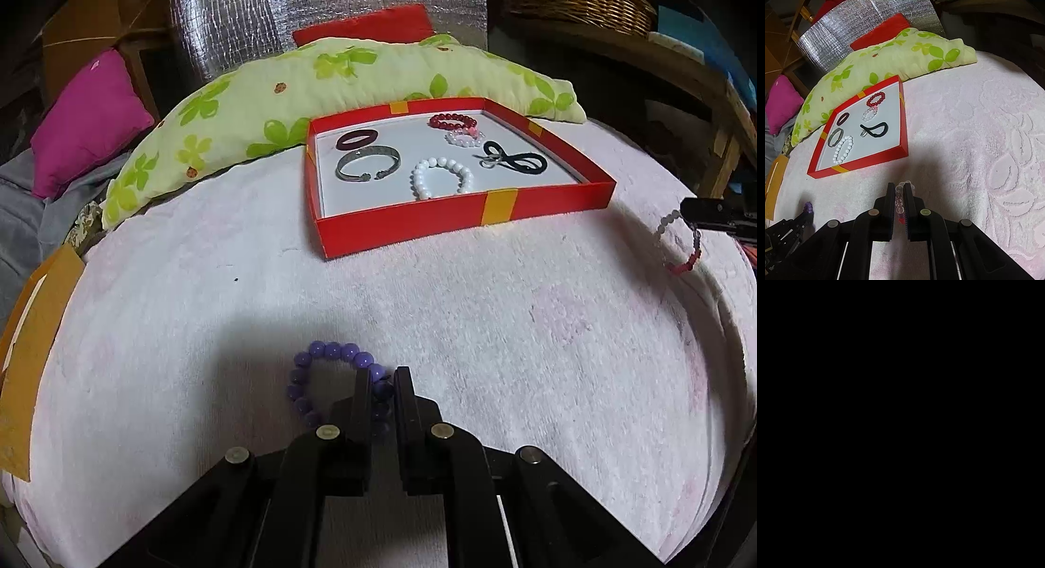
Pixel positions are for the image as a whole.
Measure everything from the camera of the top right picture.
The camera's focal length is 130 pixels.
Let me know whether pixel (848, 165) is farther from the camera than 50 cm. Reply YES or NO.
NO
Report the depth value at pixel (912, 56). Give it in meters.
0.329 m
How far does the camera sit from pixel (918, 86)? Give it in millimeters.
338 mm
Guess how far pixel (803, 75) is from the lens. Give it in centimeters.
74.8 cm
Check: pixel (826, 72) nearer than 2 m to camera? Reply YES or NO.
YES
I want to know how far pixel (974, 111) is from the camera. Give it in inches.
8.6 in
